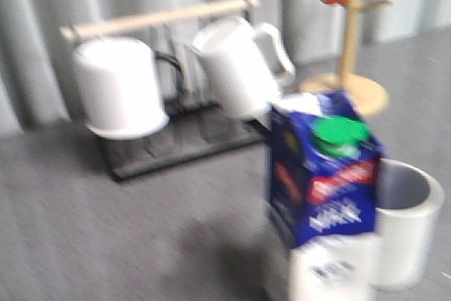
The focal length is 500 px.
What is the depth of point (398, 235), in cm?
44.0
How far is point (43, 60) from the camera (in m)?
0.730
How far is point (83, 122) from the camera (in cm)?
77.6
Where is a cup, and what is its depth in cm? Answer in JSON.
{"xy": [410, 195], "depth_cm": 48.2}
